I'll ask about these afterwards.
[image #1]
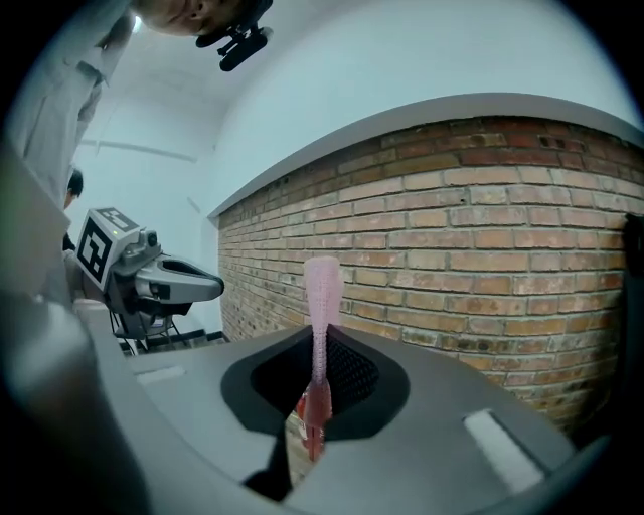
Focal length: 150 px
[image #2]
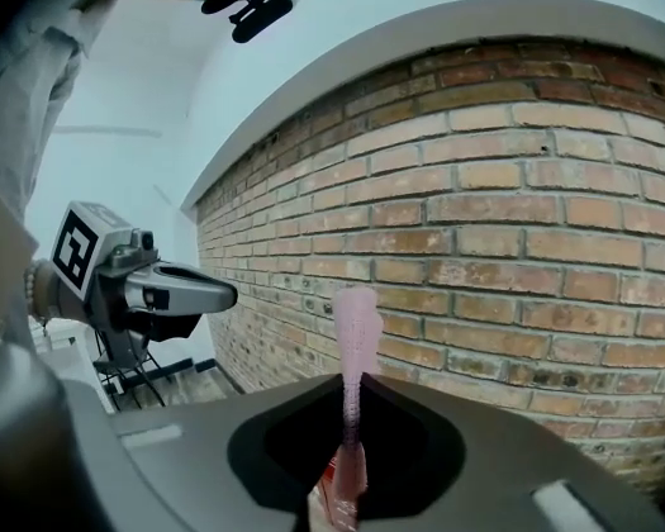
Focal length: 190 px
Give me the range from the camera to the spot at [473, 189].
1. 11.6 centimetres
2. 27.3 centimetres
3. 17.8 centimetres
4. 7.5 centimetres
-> 2
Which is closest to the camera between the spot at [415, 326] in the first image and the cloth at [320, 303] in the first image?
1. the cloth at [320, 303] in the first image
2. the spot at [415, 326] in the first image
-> 1
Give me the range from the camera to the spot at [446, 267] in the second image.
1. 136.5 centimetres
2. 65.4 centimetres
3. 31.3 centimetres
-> 3
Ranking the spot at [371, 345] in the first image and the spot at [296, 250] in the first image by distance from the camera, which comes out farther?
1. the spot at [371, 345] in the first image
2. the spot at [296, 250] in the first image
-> 2
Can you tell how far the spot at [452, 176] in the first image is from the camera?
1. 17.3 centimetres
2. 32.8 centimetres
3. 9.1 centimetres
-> 2
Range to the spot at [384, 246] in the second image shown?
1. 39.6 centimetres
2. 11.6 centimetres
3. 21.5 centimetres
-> 1
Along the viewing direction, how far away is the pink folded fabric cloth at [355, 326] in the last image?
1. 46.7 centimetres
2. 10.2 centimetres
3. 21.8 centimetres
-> 2
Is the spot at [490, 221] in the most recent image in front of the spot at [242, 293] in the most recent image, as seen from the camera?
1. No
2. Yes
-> 2
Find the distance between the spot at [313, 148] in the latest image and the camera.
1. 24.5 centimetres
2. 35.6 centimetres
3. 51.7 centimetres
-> 3
